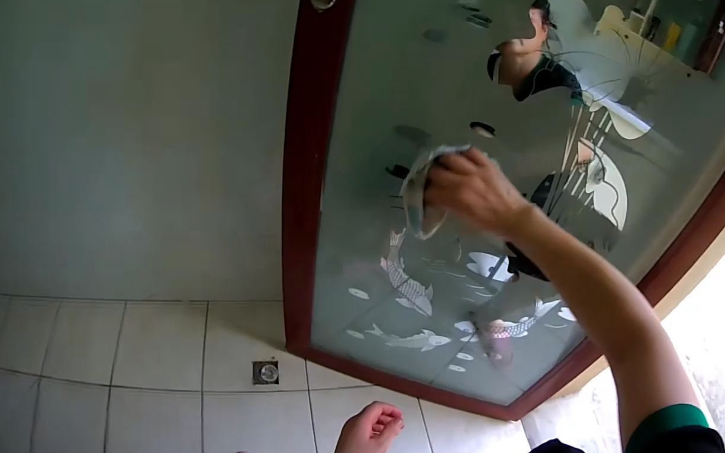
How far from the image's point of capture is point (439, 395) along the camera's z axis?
97.2 centimetres

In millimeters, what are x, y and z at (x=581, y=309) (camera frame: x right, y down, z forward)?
(246, 92, 349)

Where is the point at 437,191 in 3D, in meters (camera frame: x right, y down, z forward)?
(0.098, -0.046, 0.472)

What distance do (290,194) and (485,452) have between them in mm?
873

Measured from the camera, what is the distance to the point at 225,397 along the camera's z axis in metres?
0.89

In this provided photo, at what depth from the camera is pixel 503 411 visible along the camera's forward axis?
921 millimetres

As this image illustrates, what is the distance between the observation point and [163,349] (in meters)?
0.93

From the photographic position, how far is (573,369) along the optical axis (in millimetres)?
731

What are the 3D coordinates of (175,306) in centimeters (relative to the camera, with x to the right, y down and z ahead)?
(-61.7, 24.6, 105.5)

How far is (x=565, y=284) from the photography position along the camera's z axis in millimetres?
369

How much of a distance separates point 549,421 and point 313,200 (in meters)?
0.94

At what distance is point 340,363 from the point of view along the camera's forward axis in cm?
102.3

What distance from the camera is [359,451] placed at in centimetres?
39.5

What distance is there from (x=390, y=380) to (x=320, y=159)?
2.355ft

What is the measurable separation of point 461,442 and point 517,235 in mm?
766

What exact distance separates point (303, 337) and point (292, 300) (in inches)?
6.28

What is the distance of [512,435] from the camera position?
0.89 m
